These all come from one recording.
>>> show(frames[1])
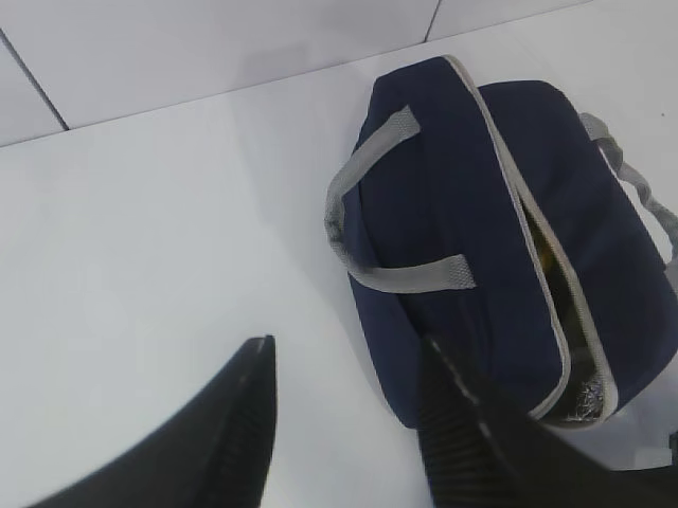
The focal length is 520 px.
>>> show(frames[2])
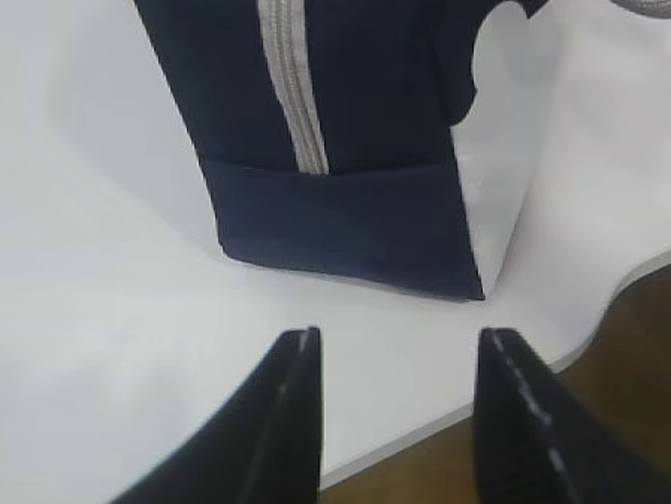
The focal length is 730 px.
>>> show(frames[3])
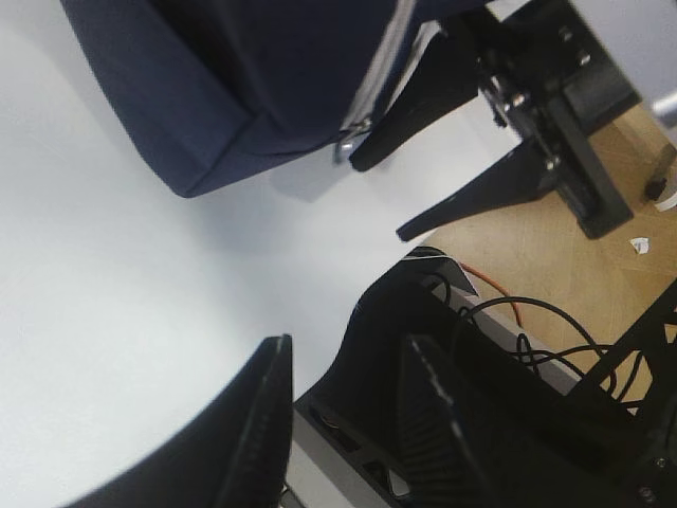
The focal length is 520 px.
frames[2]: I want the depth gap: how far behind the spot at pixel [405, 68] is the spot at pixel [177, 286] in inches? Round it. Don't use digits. Six inches
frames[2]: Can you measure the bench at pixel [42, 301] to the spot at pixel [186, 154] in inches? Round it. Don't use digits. Four inches
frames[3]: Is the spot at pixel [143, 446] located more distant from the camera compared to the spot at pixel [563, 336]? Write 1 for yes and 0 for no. 0
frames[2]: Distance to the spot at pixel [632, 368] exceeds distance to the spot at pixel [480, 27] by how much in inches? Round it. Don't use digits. Thirty-four inches
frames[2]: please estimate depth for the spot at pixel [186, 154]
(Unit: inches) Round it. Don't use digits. Seventeen inches
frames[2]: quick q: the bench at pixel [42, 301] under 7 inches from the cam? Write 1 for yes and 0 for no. 0
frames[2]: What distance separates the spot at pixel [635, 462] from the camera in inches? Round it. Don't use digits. Three inches
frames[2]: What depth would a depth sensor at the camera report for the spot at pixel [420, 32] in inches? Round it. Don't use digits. Nine inches
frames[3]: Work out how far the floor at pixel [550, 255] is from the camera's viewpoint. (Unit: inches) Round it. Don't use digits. Fifty-two inches
